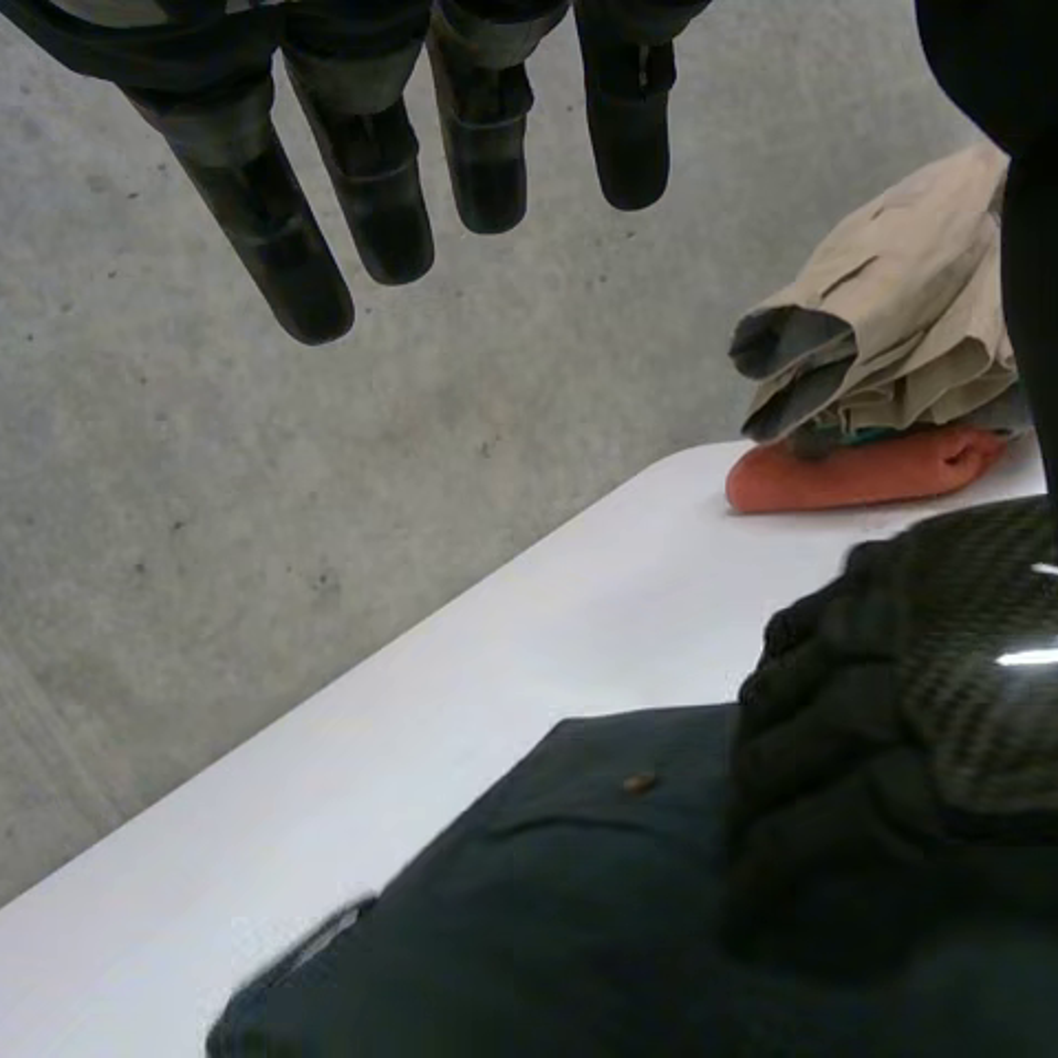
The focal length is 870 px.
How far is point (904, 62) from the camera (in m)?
1.47
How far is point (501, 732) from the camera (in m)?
0.51
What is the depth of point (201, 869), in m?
0.49
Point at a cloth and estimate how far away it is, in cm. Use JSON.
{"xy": [887, 336], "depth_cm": 51.6}
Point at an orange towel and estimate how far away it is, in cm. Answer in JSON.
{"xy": [935, 461], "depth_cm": 56.9}
